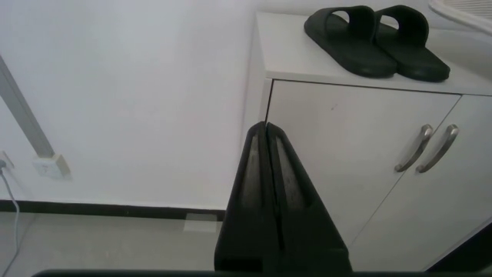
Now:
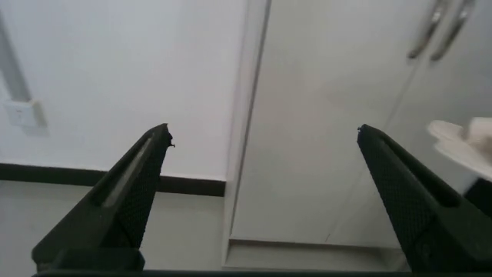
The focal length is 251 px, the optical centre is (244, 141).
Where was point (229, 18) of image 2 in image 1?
[231, 85]
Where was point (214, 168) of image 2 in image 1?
[222, 200]
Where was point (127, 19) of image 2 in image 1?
[135, 90]
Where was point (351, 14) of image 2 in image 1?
[341, 148]
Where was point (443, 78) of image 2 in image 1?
[429, 180]
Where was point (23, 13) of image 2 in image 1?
[39, 91]
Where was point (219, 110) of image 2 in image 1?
[225, 157]
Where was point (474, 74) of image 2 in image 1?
[458, 176]
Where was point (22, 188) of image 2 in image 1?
[55, 220]
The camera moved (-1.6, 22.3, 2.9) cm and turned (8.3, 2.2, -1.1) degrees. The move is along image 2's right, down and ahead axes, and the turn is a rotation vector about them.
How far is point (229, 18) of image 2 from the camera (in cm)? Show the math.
In image 1: (231, 85)
Lens distortion: small
Corrected for the turn = (231, 85) rotated by (-8.3, -2.2, 1.1) degrees = (222, 122)
Disparity in y = 122 - 18 = 104 px
Pixels from centre = 122 - 141 = -19 px
Depth = (focal length * move down - pixels from centre * move ahead) / disparity = (251 * 22.3 - (-19) * 2.9) / 104 = (5597.3 - (-55.1)) / 104 = 5652.4 / 104 = 54.3 cm
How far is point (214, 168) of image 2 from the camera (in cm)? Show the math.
In image 1: (222, 200)
Lens distortion: small
Corrected for the turn = (222, 200) rotated by (-8.3, -2.2, 1.1) degrees = (209, 240)
Disparity in y = 240 - 168 = 72 px
Pixels from centre = 240 - 141 = 99 px
Depth = (focal length * move down - pixels from centre * move ahead) / disparity = (251 * 22.3 - 99 * 2.9) / 72 = (5597.3 - 287.1) / 72 = 5310.2 / 72 = 73.8 cm
